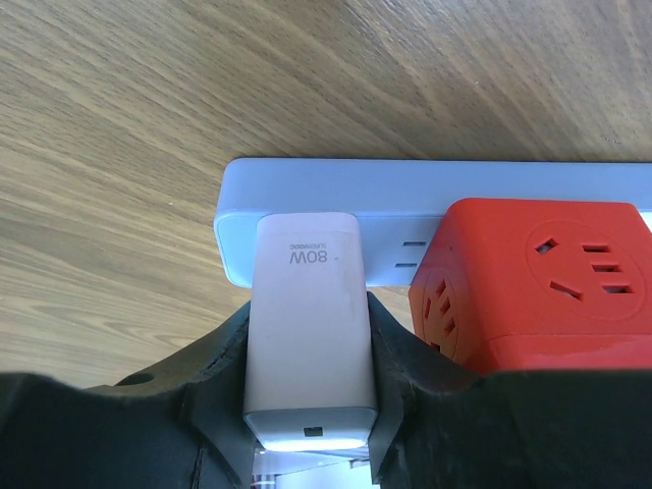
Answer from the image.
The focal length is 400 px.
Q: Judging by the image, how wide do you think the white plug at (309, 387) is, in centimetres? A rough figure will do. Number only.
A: 3
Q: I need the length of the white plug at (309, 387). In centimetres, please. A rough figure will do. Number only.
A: 7
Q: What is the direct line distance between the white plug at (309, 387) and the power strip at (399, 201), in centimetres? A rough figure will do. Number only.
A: 6
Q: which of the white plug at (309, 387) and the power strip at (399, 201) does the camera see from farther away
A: power strip
